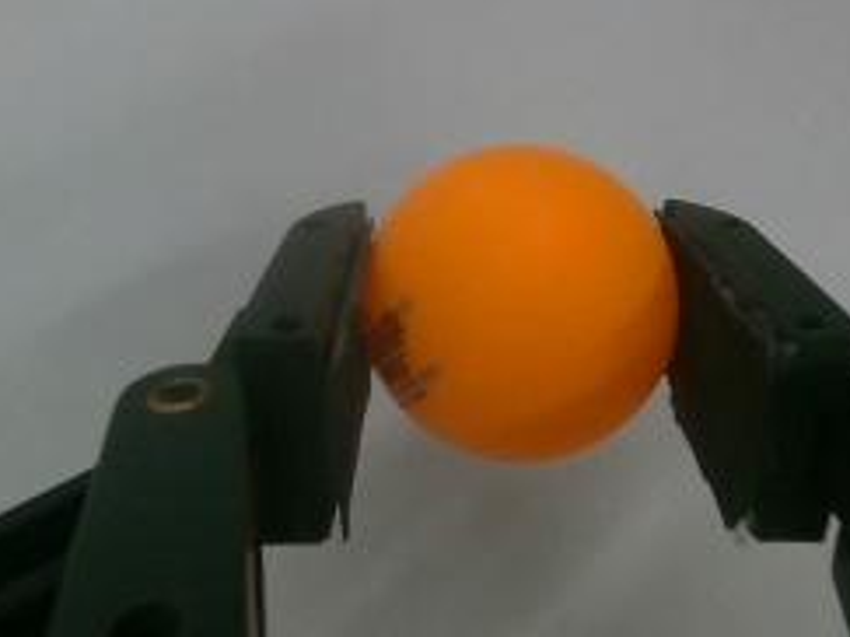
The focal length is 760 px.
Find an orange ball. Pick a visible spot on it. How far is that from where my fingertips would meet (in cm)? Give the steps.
Where the fingertips would meet: at (505, 267), depth ~ 11.4 cm
Orange ball: at (519, 281), depth ~ 7.0 cm
Ahead = object depth - fingertip depth = 7.0 - 11.4 = -4.4 cm
Right of the fingertips ~ -0.2 cm
Down from the fingertips ~ -0.2 cm
Distance = sqrt(ahead**2 + right**2 + down**2) = sqrt((-4.4)**2 + (-0.2)**2 + (-0.2)**2) = 4.4 cm
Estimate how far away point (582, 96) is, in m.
0.195
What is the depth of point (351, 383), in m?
0.082
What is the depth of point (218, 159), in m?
0.171
